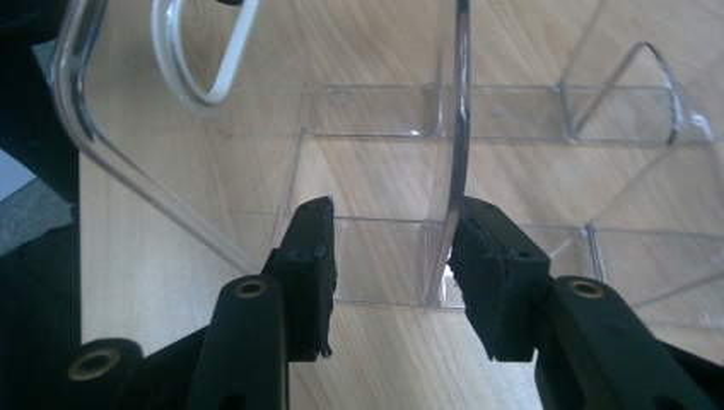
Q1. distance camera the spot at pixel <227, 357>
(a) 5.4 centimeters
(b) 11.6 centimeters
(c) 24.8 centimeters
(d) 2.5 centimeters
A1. a

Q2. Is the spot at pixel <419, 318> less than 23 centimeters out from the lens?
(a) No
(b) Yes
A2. b

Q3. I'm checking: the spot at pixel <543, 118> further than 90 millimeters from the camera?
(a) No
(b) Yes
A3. b

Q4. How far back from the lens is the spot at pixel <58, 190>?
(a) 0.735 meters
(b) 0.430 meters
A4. b

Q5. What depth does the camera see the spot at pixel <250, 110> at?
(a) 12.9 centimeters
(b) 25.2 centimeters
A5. b

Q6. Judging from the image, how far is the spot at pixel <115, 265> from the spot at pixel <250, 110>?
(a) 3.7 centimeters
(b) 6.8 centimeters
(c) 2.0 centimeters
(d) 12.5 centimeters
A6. d

